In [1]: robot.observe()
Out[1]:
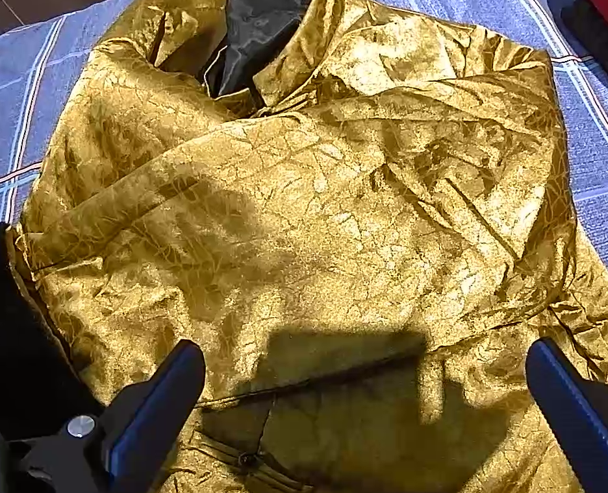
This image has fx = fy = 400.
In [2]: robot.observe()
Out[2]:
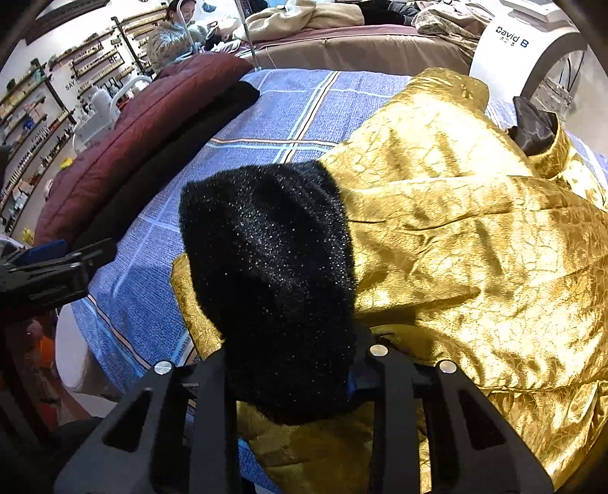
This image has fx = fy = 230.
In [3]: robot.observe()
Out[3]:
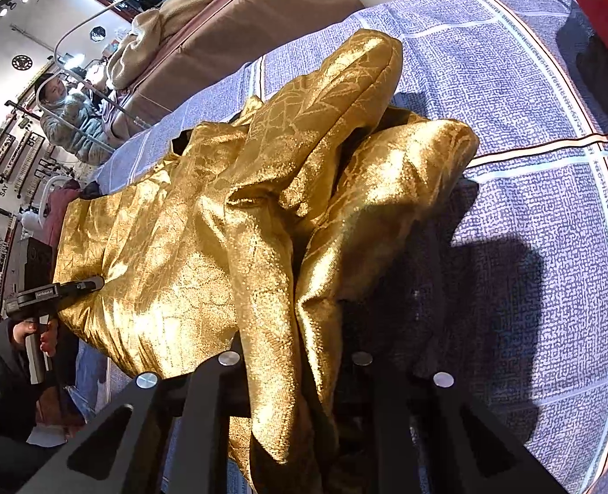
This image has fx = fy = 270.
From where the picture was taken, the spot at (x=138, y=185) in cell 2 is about 0.299 m away.
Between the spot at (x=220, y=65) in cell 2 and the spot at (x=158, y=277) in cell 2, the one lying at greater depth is the spot at (x=220, y=65) in cell 2.
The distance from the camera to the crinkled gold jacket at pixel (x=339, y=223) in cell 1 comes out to 0.256 m.
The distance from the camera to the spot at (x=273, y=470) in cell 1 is 0.228 m.
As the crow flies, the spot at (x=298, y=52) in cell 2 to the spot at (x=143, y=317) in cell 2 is 1.154 m.
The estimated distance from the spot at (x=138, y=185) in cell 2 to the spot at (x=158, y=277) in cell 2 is 0.166 m.
